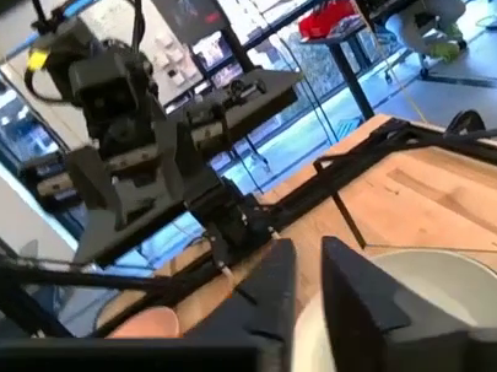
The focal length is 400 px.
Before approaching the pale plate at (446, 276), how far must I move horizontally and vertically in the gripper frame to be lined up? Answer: right 14.8 cm / down 14.6 cm
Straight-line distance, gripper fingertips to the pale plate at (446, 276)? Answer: 29.6 cm
